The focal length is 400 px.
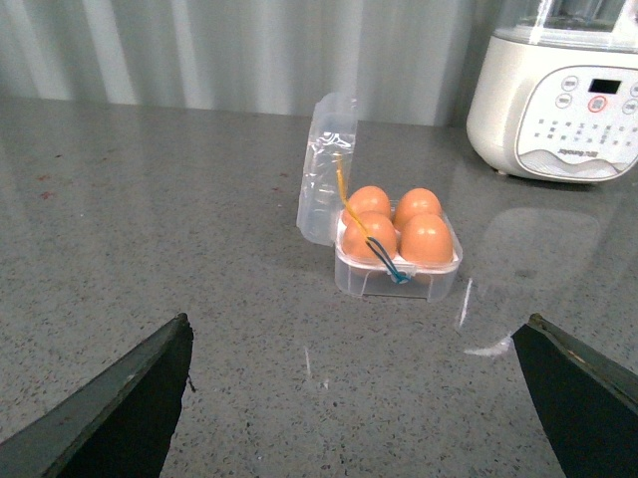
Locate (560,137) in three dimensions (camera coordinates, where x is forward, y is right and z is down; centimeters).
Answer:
(48.1, 29.5, -13.1)

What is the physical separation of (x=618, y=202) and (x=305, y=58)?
1.766ft

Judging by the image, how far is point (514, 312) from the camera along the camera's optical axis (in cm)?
31.4

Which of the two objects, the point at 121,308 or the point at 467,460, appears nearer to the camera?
the point at 467,460

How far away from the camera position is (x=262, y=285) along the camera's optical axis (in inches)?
12.79

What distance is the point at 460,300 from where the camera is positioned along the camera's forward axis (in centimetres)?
32.2

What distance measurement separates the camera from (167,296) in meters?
0.31

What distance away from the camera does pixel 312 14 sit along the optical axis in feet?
2.22

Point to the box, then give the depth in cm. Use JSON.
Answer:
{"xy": [399, 277], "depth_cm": 29.9}

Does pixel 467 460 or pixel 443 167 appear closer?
pixel 467 460

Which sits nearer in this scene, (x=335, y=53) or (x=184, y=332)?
(x=184, y=332)

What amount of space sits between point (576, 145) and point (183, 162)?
1.645 ft

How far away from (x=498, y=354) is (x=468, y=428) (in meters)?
0.07

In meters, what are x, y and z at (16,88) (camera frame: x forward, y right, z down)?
(0.776, -0.595, -0.309)

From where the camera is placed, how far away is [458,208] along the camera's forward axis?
461 mm

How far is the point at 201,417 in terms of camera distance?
22.3 centimetres

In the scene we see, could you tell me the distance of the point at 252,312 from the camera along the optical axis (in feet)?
0.97

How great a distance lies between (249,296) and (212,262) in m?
0.06
